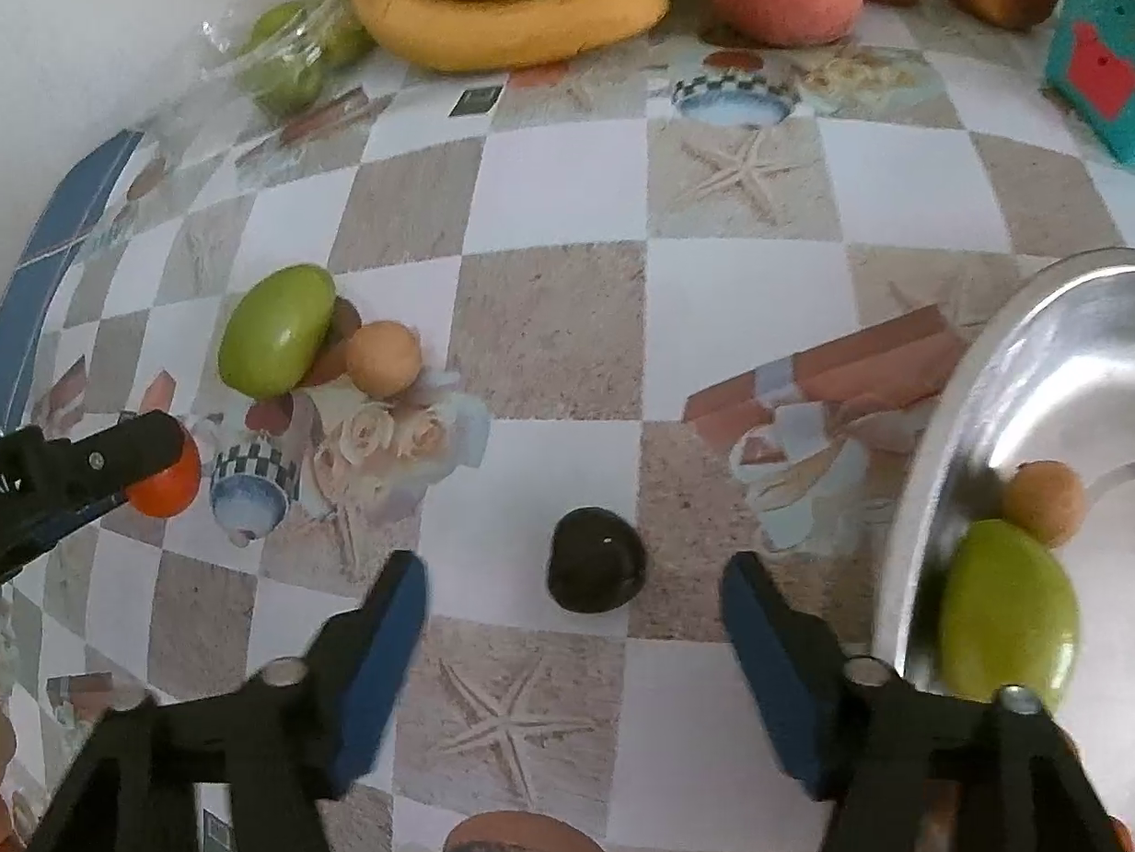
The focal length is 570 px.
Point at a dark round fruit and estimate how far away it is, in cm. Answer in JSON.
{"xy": [599, 562], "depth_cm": 13.3}
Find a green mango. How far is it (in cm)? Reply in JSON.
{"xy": [277, 325], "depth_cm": 17.4}
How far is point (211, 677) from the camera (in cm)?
16.6
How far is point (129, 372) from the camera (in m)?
0.24
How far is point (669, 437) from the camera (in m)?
0.16
